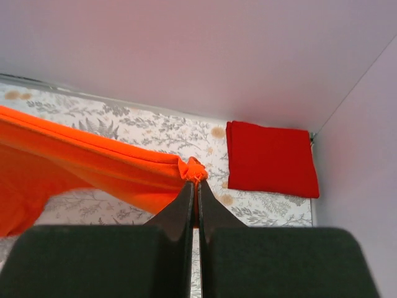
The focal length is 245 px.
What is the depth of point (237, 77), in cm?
60.8
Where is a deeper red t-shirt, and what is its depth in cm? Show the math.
Location: (269, 159)
Endpoints: (228, 154), (314, 164)
Span in the image = sqrt((314 - 228)^2 + (164 - 154)^2) = 87 px
True span ≈ 22.4 cm
Depth = focal length * true span / span in the image = 245 * 22.4 / 87 = 63.1 cm
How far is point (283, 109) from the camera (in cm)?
66.2
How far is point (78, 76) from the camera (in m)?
0.707
